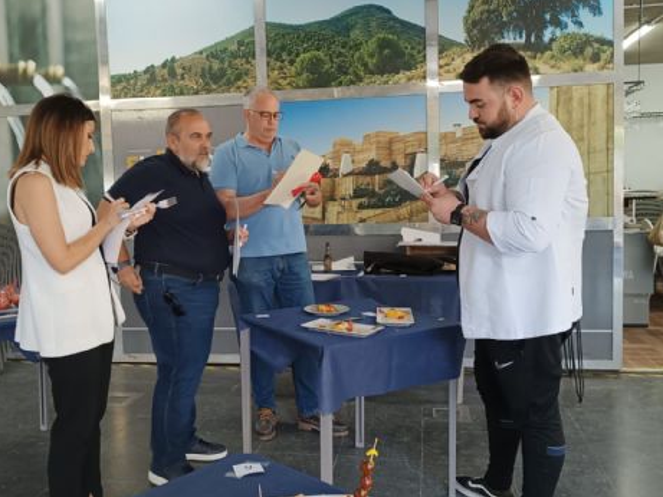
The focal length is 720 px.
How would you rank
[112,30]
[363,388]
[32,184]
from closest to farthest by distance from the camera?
[32,184]
[363,388]
[112,30]

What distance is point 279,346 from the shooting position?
311cm

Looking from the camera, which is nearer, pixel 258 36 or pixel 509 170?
pixel 509 170

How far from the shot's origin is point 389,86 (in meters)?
5.71

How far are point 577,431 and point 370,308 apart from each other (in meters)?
1.62

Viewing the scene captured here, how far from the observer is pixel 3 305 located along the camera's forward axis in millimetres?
3479

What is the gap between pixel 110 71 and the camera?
241 inches

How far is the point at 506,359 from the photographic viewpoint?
2.66m

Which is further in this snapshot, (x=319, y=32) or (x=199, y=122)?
(x=319, y=32)

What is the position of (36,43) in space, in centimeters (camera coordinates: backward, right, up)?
(-626, -258, 179)

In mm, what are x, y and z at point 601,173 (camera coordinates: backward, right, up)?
(-5520, 2054, 574)

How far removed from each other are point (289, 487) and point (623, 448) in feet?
10.0

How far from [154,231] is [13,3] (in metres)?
4.11

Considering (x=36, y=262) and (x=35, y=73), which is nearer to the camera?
(x=36, y=262)

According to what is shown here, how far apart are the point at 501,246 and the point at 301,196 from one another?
168 centimetres

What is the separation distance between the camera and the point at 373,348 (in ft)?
9.38

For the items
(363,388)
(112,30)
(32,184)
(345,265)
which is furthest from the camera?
(112,30)

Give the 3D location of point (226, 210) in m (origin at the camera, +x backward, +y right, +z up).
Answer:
(-3.72, -0.54, 0.20)

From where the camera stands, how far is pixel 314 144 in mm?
5860

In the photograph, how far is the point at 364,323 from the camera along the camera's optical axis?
10.2ft

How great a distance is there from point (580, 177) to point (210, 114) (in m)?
3.94

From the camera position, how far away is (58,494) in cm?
260

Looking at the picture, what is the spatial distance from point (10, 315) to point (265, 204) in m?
1.32
